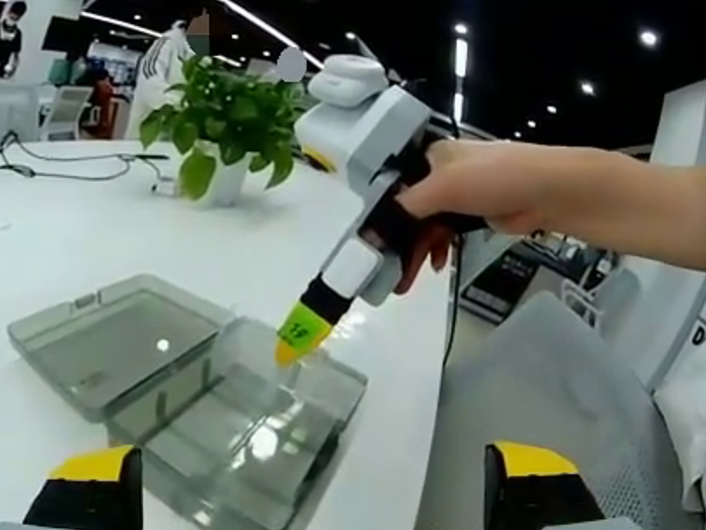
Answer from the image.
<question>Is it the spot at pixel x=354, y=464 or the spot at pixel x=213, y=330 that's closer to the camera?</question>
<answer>That's the spot at pixel x=354, y=464.</answer>
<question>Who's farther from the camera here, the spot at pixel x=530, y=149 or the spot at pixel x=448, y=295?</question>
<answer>The spot at pixel x=448, y=295, by depth.</answer>
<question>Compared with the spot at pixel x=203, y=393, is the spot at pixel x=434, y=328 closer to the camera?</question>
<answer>no</answer>
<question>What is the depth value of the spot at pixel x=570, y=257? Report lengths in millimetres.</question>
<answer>2732mm, roughly.</answer>
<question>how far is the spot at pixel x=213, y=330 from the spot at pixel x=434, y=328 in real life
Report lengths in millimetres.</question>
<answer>I get 356mm.</answer>
